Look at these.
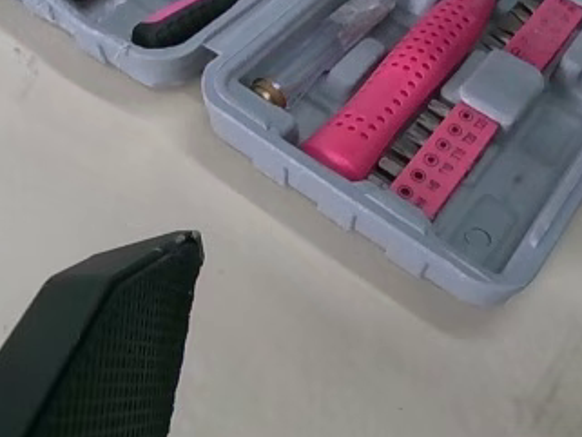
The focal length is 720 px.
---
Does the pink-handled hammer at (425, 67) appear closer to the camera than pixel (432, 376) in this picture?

no

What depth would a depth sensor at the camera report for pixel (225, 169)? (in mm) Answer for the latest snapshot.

233

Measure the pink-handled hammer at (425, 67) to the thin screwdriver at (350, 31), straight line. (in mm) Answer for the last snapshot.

30

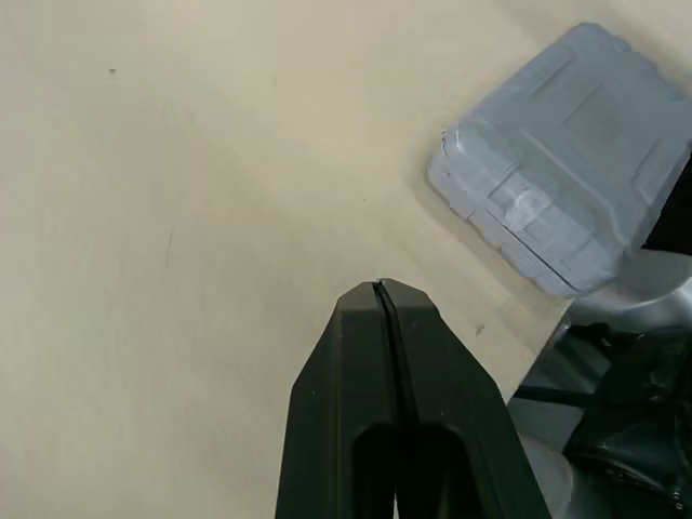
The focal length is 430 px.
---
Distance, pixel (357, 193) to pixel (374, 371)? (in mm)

183

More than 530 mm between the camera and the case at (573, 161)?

no

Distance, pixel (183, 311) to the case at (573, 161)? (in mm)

211

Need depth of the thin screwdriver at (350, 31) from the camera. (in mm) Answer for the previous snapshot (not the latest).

249

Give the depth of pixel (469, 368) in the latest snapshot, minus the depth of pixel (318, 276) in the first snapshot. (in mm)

-150

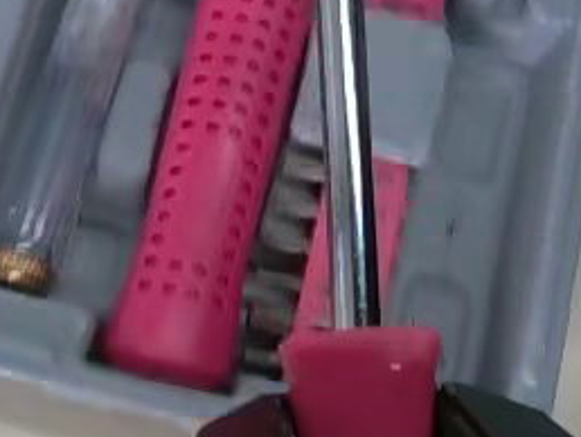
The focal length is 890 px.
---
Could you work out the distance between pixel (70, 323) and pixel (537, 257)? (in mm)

91

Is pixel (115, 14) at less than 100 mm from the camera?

no

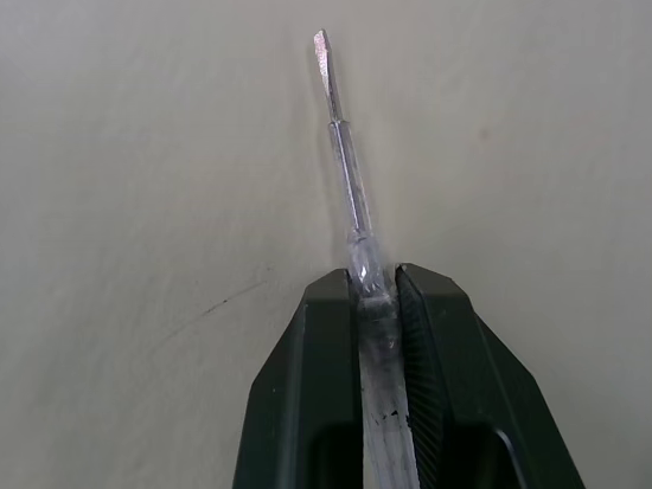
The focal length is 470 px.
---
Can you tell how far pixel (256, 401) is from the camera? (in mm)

65

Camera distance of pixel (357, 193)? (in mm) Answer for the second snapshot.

236

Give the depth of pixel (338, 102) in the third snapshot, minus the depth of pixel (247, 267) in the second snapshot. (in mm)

-99

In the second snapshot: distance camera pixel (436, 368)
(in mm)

63

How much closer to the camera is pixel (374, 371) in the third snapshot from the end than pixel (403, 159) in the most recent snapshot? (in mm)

50

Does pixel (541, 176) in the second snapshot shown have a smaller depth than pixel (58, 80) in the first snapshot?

yes

